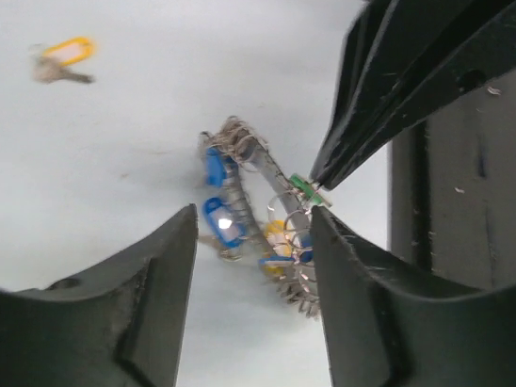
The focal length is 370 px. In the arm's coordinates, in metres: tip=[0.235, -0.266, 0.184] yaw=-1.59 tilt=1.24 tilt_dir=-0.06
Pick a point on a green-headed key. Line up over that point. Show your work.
Green-headed key: at (308, 189)
Spot straight below the gripper: (227, 263)
Gap right in the image ≈ 0.035 m
Gap up in the image ≈ 0.023 m
Image right, in the arm's axes = (cos(yaw), sin(yaw)) = (cos(-1.59), sin(-1.59)) = (-0.019, -1.000)
Image up, in the arm's axes = (-sin(yaw), cos(yaw)) = (1.000, -0.019)
Move = gap right × image right + gap up × image up = 0.035 × (-0.019, -1.000) + 0.023 × (1.000, -0.019) = (0.022, -0.035) m
Target = tip + move = (0.235, -0.266) + (0.022, -0.035) = (0.257, -0.301) m
Distance to move = √(0.022² + (-0.035)²) = 0.041 m
Lined up before the move (within 0.02 m)? 0.041 ≥ 0.02, so no
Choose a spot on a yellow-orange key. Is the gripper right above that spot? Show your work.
Yellow-orange key: at (63, 59)
Spot straight below the gripper: (227, 263)
Gap right in the image ≈ -0.165 m
Gap up in the image ≈ 0.190 m
Image right, in the arm's axes = (cos(yaw), sin(yaw)) = (cos(-1.59), sin(-1.59)) = (-0.019, -1.000)
Image up, in the arm's axes = (-sin(yaw), cos(yaw)) = (1.000, -0.019)
Move = gap right × image right + gap up × image up = -0.165 × (-0.019, -1.000) + 0.190 × (1.000, -0.019) = (0.193, 0.161) m
Target = tip + move = (0.235, -0.266) + (0.193, 0.161) = (0.428, -0.105) m
Distance to move = √(0.193² + 0.161²) = 0.251 m
Lined up (within 0.02 m)? 0.251 ≥ 0.02, so no
